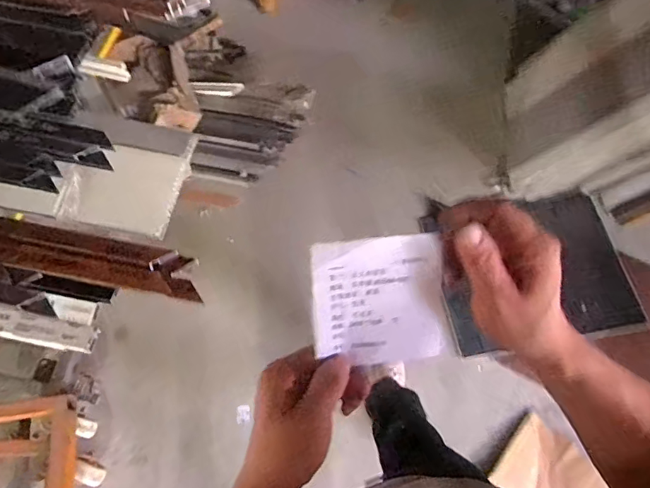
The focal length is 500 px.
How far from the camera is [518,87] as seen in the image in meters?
1.974

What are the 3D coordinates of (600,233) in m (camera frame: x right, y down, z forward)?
(0.970, -0.039, 1.761)

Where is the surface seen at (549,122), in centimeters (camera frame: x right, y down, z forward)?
(83.1, -45.0, 185.4)

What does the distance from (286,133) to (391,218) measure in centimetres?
47.9

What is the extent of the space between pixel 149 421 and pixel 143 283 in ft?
2.862

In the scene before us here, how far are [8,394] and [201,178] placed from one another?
831mm

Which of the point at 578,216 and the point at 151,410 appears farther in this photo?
the point at 578,216

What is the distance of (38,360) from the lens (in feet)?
4.775

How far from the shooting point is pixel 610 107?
1689mm

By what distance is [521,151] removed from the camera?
6.378 ft

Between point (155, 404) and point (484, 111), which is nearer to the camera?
point (155, 404)

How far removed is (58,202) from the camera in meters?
1.100

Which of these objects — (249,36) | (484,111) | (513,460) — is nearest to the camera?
(513,460)

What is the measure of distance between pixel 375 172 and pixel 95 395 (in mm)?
1227

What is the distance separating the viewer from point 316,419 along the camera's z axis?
0.379 metres

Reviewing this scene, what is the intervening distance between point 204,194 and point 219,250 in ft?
0.634

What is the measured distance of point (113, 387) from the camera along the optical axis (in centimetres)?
151.2

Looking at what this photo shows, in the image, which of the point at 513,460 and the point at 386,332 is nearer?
the point at 386,332

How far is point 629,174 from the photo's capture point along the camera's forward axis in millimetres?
1770

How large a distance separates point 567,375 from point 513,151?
172.7 centimetres

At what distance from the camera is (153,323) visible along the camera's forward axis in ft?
5.217

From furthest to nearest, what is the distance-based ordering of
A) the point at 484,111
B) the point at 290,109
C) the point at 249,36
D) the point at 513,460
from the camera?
the point at 249,36, the point at 484,111, the point at 290,109, the point at 513,460

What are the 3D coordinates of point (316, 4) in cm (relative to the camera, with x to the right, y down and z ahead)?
(-4.5, -118.2, 244.8)
